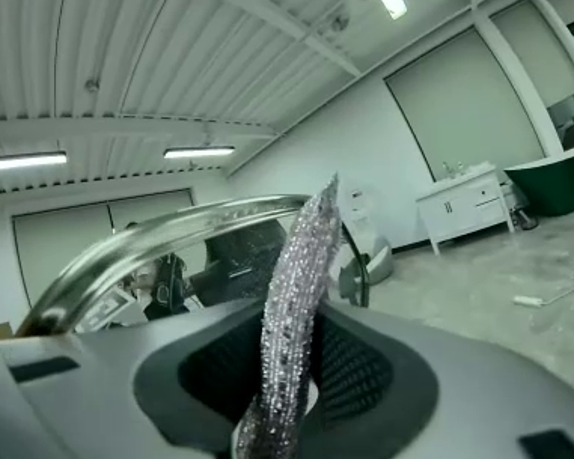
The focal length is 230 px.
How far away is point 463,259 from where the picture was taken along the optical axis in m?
2.038

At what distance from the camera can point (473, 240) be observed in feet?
7.571

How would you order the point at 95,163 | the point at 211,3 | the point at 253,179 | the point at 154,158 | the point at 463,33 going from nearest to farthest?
1. the point at 211,3
2. the point at 463,33
3. the point at 95,163
4. the point at 154,158
5. the point at 253,179

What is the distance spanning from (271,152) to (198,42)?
2.857m

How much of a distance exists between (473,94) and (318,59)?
85.05 inches

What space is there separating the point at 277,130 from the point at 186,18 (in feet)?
9.207

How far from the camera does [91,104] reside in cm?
173.7

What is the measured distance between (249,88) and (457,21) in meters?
3.074

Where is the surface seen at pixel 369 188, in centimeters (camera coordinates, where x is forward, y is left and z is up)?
(334.9, -128.4, 60.8)

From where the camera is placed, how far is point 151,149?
3215mm

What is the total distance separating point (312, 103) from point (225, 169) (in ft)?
9.003

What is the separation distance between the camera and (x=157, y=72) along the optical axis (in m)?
1.764

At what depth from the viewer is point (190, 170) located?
4755 millimetres

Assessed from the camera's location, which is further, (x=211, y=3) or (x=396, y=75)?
(x=396, y=75)

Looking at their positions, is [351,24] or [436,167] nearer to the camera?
[351,24]

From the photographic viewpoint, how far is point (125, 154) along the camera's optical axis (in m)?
3.012

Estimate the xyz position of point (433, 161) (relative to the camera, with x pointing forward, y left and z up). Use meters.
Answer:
(2.744, -2.053, 0.893)

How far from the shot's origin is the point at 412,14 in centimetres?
183.3

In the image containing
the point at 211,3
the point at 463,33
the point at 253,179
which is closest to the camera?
the point at 211,3

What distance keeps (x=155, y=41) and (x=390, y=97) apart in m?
3.060

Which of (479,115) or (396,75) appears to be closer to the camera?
(479,115)

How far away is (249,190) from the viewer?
5.036m

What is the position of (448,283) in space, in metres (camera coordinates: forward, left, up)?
(1.821, -1.447, -0.539)
